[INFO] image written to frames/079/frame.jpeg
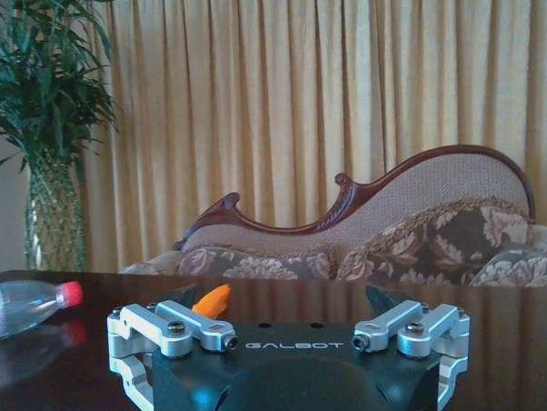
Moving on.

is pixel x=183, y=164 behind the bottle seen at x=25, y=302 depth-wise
Yes.

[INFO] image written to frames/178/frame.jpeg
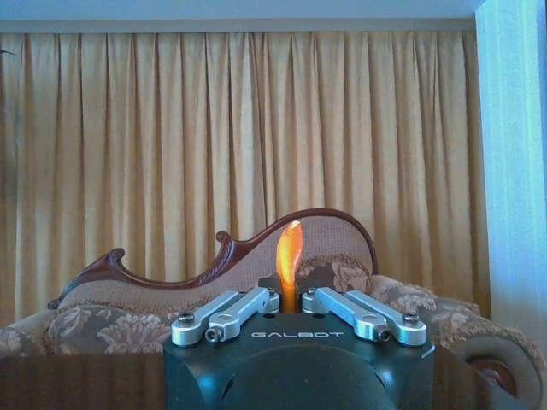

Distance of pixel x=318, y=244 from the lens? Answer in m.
The depth is 1.71m.

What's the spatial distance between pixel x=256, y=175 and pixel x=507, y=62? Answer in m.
Close to 1.54m.

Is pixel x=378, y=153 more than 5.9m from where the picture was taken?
No.

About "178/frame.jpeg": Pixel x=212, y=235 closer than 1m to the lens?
No.

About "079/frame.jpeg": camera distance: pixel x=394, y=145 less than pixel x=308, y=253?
No.

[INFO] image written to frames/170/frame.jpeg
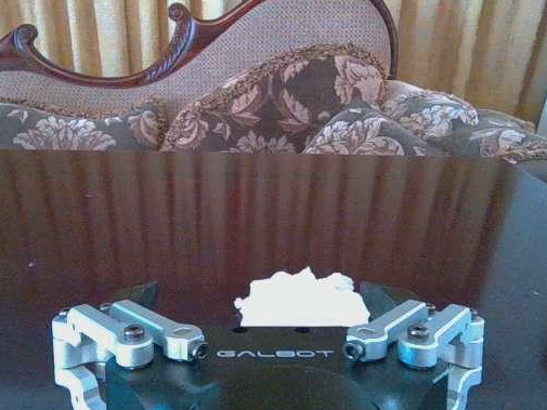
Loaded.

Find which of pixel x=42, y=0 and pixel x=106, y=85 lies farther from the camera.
The farther one is pixel x=42, y=0.

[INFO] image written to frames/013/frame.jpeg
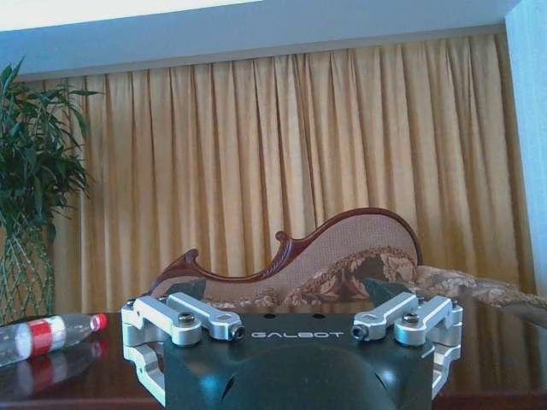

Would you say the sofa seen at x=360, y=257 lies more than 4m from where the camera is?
No.

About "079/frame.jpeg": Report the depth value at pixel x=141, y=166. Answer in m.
The depth is 2.49m.

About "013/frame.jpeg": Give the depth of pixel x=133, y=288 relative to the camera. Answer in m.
2.65m from the camera.

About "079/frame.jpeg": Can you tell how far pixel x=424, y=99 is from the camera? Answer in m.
About 2.13m.

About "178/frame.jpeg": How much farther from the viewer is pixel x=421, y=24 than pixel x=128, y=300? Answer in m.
I'd say 0.69m.

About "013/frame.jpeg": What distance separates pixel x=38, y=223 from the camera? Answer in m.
Approximately 2.09m.

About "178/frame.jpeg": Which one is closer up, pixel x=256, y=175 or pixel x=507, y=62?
That would be pixel x=507, y=62.

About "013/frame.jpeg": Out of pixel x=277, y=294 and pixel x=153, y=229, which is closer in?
Should be pixel x=277, y=294.

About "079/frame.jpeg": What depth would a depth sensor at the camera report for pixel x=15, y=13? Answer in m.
Pixel x=15, y=13 sits about 1.81m away.

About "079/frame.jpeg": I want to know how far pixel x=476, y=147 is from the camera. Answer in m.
It's roughly 1.60m from the lens.

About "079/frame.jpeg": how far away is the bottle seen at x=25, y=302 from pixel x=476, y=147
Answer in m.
I get 1.73m.

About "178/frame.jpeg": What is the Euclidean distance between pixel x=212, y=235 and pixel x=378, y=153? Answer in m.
Around 1.29m, point to point.

